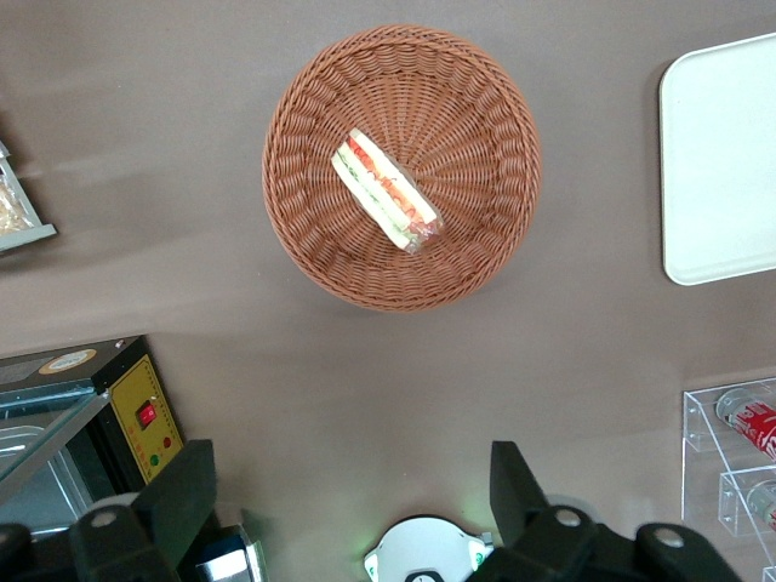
Query: If you resized a life-size image of the round reddish-brown basket at (485, 241) to match the actual dimensions of the sandwich, would you be shrinking it?
Options: yes | no
Result: yes
Query: If the ratio of the length of the round reddish-brown basket at (485, 241) to the length of the sandwich were reported as greater than 1, would that be an error?
Options: yes | no
Result: no
